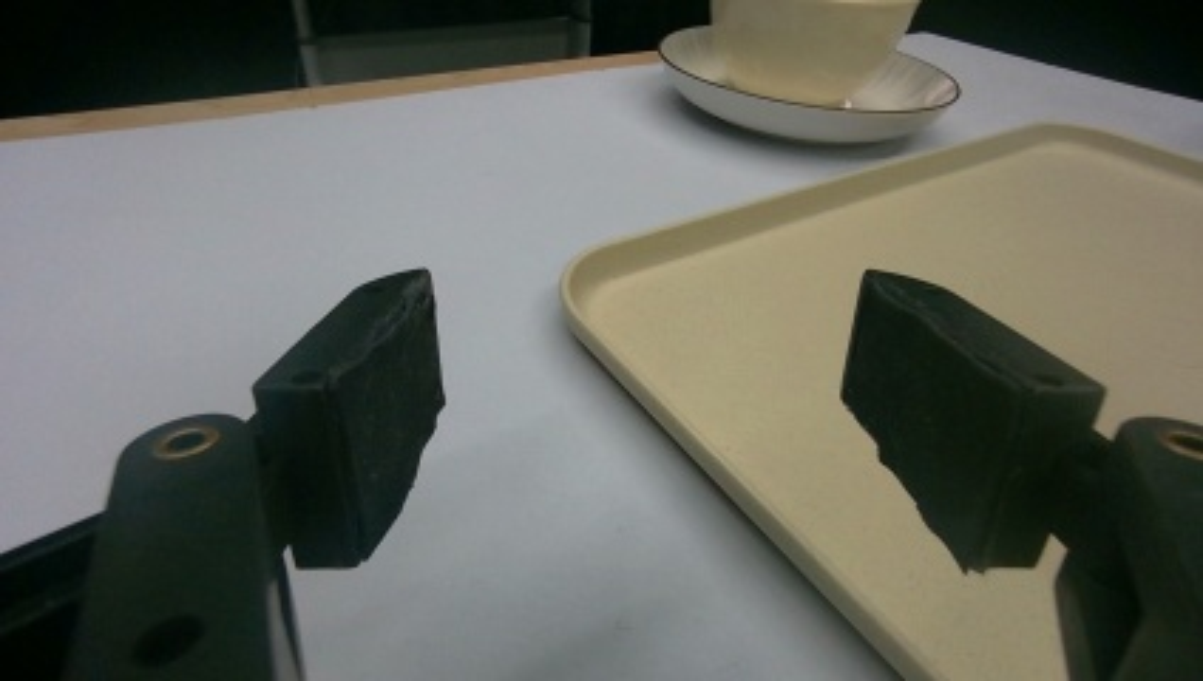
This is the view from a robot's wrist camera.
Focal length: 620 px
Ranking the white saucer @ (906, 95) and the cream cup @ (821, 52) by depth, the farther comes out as the white saucer.
